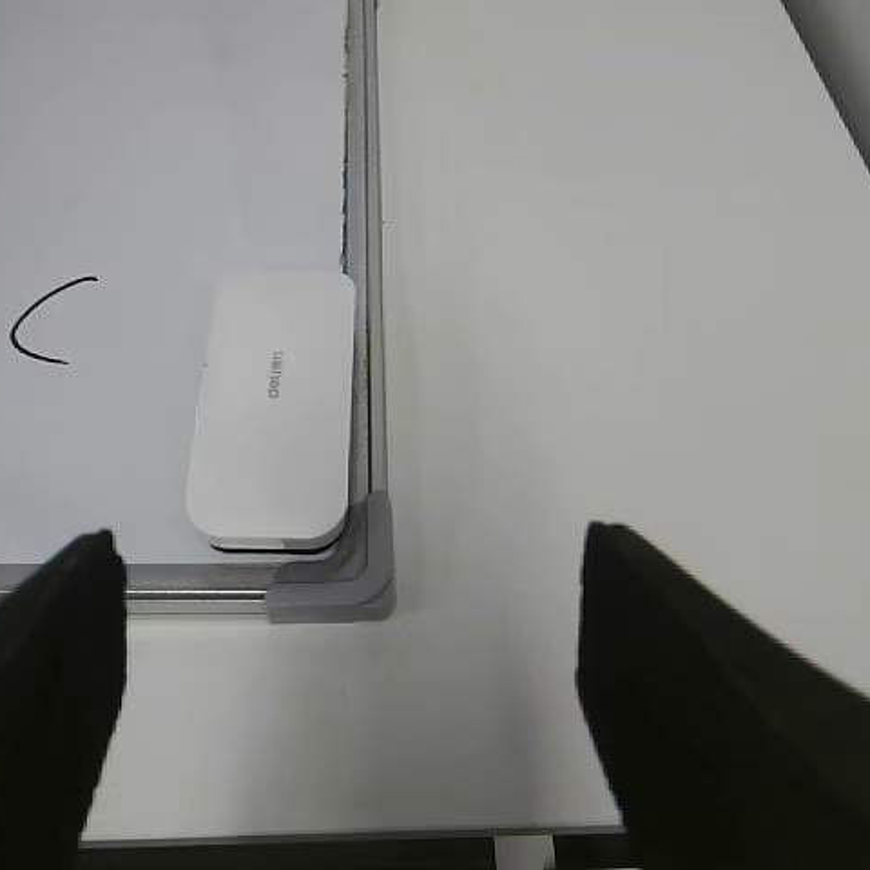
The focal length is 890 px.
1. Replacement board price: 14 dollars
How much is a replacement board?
A replacement board costs 14 dollars.
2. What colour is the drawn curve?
It's black.
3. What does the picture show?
A white deli eraser rests on the corner of a framed whiteboard with a black curved line drawn on it, lying on a pale table between two dark gripper fingers.
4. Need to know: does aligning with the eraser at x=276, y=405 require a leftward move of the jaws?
yep
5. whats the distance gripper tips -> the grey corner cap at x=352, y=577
0.218 m
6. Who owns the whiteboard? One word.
Unknown
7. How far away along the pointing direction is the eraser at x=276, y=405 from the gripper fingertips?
0.227 m
